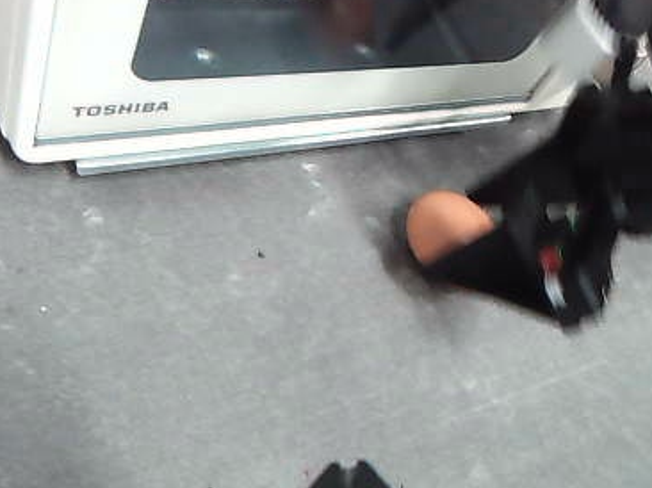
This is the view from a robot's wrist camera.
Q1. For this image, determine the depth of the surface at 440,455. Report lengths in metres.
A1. The surface at 440,455 sits about 0.37 m away.

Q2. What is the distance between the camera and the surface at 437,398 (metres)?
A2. 0.39 m.

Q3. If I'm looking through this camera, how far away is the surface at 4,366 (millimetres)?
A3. The camera is 320 mm from the surface at 4,366.

